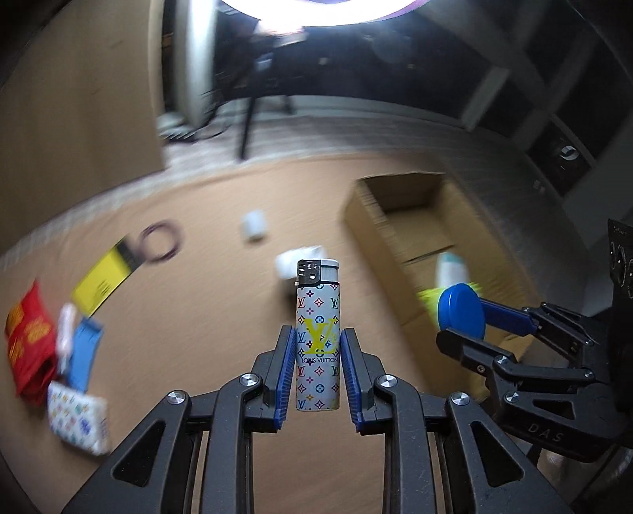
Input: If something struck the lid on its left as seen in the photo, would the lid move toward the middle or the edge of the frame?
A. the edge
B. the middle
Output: A.
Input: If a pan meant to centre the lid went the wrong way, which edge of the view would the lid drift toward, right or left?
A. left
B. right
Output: B.
